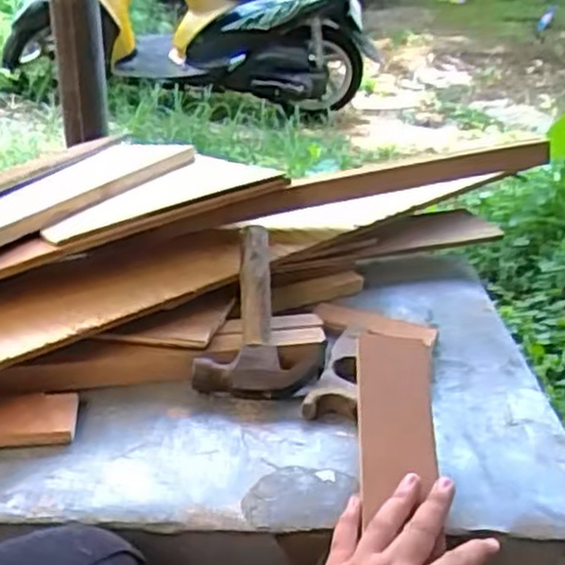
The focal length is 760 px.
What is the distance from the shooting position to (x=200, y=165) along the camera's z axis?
919 millimetres

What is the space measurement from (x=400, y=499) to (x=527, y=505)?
113 millimetres

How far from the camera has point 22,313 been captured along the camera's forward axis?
0.67m

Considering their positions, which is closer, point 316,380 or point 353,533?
point 353,533

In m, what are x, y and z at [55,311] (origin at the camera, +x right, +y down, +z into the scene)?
(-0.205, 0.026, 0.676)

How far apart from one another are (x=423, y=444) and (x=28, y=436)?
32.3cm

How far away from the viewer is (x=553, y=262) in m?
1.99

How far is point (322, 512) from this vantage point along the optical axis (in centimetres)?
56.8

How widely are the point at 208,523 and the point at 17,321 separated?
253 millimetres

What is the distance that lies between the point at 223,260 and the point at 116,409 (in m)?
0.20

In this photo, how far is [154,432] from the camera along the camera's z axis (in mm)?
651

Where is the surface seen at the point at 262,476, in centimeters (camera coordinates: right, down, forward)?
(-1.7, 15.7, 60.5)

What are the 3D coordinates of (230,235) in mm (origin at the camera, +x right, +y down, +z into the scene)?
(-58, -51, 835)

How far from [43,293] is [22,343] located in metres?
0.06

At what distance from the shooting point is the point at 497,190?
240.7 centimetres

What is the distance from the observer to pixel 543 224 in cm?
217.2

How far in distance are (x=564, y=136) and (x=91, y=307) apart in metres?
1.81

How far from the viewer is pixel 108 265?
774 mm

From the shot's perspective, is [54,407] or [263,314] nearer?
[54,407]

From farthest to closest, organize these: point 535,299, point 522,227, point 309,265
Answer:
point 522,227 → point 535,299 → point 309,265

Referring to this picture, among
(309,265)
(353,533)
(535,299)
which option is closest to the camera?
(353,533)

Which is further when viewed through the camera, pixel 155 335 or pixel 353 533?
pixel 155 335

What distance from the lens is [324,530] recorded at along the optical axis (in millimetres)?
555
